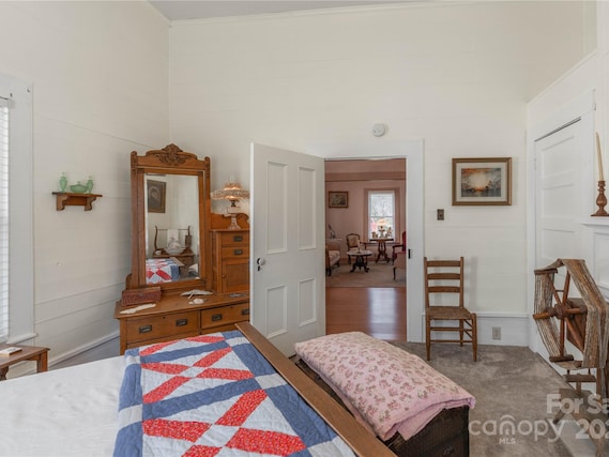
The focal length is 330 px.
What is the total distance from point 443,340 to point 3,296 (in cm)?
334

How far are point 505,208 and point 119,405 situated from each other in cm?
349

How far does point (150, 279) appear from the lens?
298 centimetres

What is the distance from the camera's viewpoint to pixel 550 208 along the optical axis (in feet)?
9.23

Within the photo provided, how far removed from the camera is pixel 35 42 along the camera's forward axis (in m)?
2.23

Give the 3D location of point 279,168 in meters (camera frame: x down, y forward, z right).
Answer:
(-0.55, 3.03, -0.22)

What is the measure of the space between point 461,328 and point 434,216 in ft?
3.66

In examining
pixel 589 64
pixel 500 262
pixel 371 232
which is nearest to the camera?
pixel 589 64

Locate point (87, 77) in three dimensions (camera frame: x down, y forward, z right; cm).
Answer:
(-118, 262, -169)

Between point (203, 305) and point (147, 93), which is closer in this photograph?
point (203, 305)

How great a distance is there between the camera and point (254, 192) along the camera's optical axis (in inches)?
110

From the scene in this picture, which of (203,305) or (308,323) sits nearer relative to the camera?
(203,305)

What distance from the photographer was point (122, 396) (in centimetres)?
116

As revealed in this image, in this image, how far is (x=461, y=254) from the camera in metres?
3.33

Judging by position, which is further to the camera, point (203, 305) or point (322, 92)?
point (322, 92)

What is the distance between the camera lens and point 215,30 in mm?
3597

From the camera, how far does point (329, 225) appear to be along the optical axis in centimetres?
980

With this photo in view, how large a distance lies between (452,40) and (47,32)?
3.44m

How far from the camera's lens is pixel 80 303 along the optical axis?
2602mm

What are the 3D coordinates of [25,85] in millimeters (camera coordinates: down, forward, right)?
(-914, 2153, -1776)

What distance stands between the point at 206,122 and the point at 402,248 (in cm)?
628

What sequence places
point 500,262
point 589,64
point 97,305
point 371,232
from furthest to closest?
point 371,232 > point 500,262 > point 97,305 > point 589,64

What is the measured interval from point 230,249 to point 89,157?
52.7 inches
